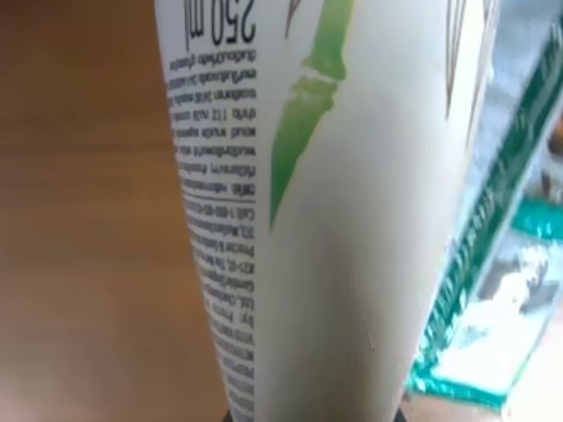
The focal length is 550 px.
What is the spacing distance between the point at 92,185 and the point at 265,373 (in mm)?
319

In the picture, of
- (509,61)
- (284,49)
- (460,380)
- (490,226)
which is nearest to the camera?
(284,49)

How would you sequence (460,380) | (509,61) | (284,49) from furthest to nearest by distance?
1. (460,380)
2. (509,61)
3. (284,49)

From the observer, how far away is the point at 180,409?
0.394 meters

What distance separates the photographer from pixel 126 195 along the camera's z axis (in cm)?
35.5

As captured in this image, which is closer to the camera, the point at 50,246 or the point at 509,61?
the point at 509,61

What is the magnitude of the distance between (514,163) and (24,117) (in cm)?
30.0

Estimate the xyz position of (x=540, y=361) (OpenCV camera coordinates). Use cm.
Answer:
(17.7, 10.3, 36.6)

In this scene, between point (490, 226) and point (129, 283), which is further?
point (129, 283)

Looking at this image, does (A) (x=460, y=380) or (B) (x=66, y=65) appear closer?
(B) (x=66, y=65)

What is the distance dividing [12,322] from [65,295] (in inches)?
1.77

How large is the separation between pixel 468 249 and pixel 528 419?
0.469 ft

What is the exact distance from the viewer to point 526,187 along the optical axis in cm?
32.3

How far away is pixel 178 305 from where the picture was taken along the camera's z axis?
1.223ft

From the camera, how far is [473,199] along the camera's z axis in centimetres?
33.4

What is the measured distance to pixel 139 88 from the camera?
337 mm

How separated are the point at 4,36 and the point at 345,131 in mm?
342

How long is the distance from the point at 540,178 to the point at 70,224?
0.295 meters

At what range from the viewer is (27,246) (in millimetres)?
369

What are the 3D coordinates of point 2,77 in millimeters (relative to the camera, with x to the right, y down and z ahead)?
(-168, -81, 341)

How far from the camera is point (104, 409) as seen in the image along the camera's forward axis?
39.9 cm

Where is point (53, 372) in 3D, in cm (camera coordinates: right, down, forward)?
(-16.1, 11.4, 39.3)

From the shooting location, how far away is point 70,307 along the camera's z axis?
37.9 cm
